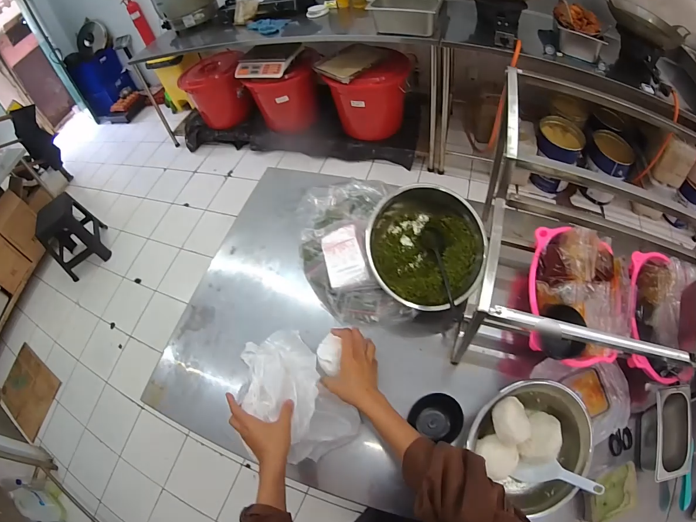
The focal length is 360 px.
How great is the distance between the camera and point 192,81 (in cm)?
204.3

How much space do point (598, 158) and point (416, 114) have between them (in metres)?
1.198

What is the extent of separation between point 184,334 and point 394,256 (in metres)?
0.475

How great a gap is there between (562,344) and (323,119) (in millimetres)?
1888

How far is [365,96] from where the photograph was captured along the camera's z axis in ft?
5.768

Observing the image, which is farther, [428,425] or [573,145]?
[573,145]

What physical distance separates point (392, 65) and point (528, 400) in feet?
5.769

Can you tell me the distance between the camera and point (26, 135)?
1952mm

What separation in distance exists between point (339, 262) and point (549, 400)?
19.05 inches

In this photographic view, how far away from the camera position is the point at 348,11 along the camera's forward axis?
1.732m

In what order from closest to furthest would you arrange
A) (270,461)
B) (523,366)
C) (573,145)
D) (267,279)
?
1. (270,461)
2. (523,366)
3. (267,279)
4. (573,145)

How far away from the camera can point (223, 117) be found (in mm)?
2208

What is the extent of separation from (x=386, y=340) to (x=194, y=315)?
413 mm

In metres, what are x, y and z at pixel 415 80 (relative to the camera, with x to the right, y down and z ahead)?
(0.511, -1.281, 2.327)

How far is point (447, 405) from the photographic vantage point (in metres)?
0.557

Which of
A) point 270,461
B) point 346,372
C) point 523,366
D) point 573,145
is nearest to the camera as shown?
point 270,461

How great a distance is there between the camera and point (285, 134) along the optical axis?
7.175 ft

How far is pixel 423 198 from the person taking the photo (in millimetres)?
750

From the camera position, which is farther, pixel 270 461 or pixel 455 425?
pixel 455 425

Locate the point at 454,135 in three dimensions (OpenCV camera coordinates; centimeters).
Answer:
(70.8, -80.9, 217.8)

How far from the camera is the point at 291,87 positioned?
6.189 ft

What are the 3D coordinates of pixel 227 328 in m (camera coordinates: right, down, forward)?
(-0.245, 0.139, 0.704)
